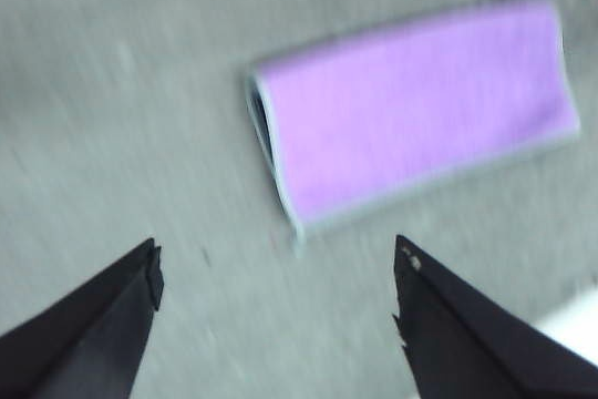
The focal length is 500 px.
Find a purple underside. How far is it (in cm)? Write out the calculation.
Pixel: (374, 112)
Edges: (394, 27), (440, 173)
Apparent size = √((440 − 394)² + (173 − 27)²) = 153 px
Actual size ≈ 10.9 cm
Depth = focal length × actual size / apparent size = 500 × 10.9 / 153 = 35.6 cm
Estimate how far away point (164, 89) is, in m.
0.314
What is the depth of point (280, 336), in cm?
32.9
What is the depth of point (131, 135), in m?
0.307
